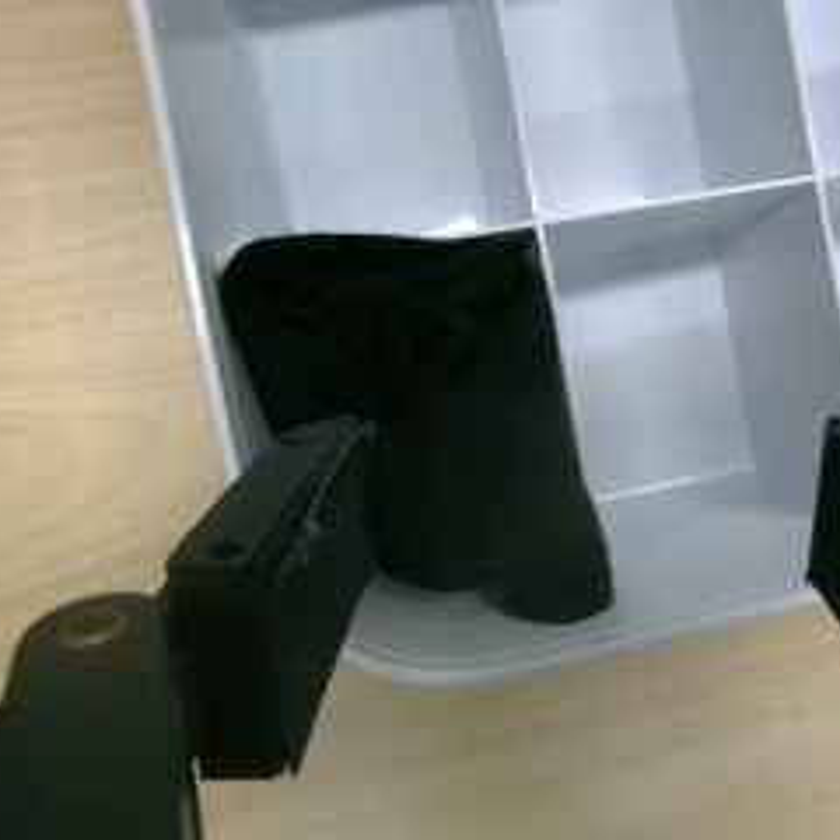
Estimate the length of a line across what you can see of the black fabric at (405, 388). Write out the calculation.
Physical size ≈ 7.2 cm
Opposite edges: (370, 236), (452, 591)
Apparent size = √((452 − 370)² + (591 − 236)²) = 364 px
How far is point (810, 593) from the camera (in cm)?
13.8
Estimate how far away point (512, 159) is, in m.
0.161
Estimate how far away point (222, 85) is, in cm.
16.6
